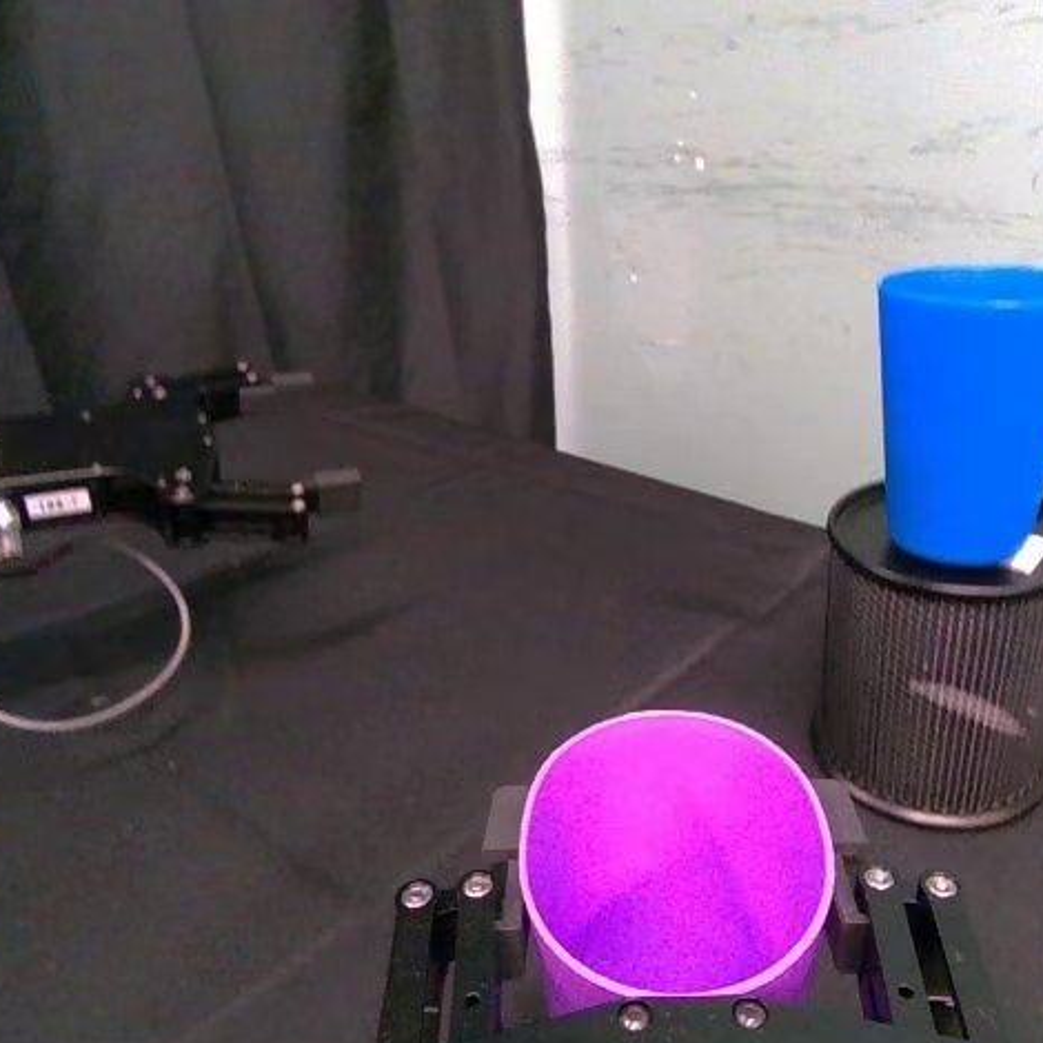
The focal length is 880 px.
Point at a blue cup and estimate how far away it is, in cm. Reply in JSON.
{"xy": [984, 342], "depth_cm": 22.9}
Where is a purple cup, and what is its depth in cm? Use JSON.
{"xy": [677, 844], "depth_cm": 17.0}
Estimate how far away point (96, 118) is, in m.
0.680
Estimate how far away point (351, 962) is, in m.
0.265
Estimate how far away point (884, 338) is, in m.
0.255
